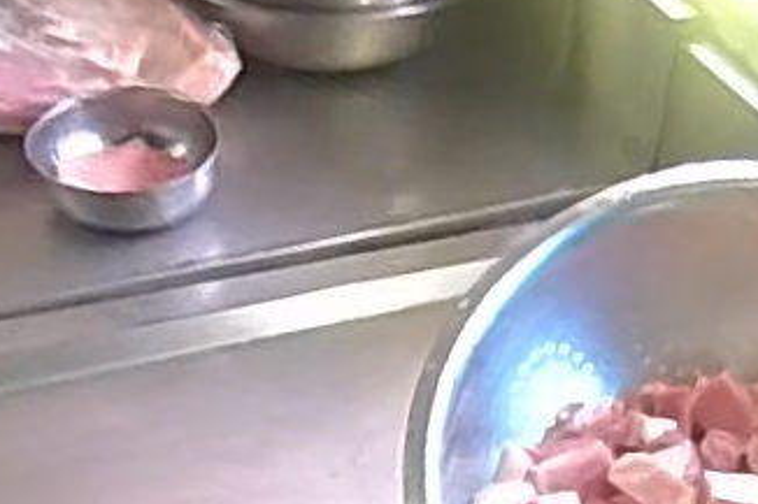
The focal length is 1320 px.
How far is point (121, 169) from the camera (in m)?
1.04
